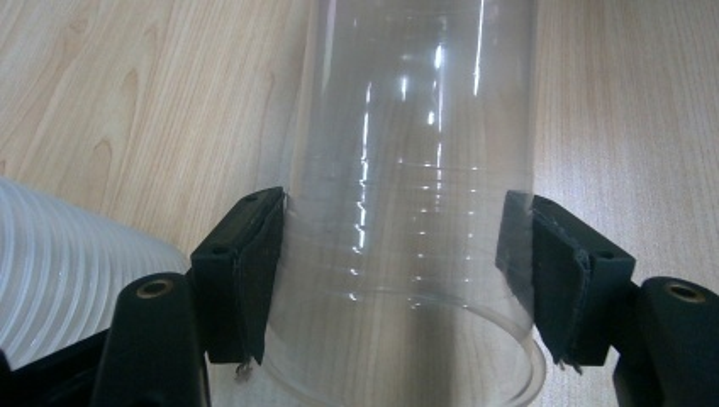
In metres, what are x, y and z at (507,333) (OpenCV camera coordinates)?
(0.053, 0.046, 0.129)

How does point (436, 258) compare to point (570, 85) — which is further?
point (570, 85)

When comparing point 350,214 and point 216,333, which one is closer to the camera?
point 216,333

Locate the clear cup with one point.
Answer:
(411, 204)

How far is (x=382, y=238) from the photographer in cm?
14.3

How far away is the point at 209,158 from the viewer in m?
0.195

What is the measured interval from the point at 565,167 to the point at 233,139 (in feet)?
0.540

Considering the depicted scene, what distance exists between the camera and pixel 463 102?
0.154 meters

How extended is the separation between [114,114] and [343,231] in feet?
0.567

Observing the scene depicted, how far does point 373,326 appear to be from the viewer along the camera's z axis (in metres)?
0.144

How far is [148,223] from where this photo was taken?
7.34 inches

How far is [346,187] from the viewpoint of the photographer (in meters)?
0.139

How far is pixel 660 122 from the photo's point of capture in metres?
0.164

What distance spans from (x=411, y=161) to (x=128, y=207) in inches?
5.93

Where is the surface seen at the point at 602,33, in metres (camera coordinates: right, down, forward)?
(0.125, -0.087, 0.186)

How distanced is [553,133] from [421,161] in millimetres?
73

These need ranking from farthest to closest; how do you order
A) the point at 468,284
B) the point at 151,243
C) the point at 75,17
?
the point at 75,17 > the point at 151,243 > the point at 468,284

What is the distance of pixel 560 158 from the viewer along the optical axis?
166mm
